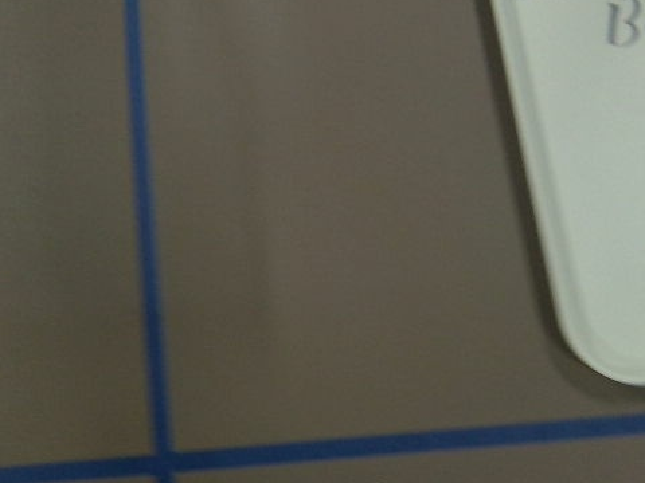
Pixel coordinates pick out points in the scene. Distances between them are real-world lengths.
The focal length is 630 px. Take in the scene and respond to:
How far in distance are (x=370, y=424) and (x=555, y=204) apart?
6.57 inches

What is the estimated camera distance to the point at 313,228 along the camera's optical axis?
37.8cm

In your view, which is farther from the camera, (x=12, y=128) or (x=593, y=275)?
(x=12, y=128)

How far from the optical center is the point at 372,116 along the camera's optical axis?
0.392 meters

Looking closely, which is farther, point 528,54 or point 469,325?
point 528,54

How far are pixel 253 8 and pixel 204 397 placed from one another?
0.252 meters

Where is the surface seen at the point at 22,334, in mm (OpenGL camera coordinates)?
(-182, -57, -379)

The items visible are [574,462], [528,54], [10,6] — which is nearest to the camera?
[574,462]

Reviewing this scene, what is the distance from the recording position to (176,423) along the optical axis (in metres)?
0.355

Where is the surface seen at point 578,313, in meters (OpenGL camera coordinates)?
(0.144, -0.040, -0.348)

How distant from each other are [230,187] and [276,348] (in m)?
0.104

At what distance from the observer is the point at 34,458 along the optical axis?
359 mm

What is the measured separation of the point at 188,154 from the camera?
0.399 m

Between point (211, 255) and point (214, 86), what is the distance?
11.2 cm

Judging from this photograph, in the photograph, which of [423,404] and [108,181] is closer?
[423,404]

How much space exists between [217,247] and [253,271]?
27mm

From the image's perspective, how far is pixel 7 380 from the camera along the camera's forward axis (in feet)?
1.224

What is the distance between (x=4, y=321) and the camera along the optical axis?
1.253ft

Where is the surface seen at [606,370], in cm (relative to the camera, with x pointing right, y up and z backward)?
(15.6, -7.1, -33.8)

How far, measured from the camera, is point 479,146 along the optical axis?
0.380 metres

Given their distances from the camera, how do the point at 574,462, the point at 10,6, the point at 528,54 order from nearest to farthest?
the point at 574,462 < the point at 528,54 < the point at 10,6

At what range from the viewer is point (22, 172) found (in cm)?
40.4

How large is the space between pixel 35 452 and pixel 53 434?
0.014m
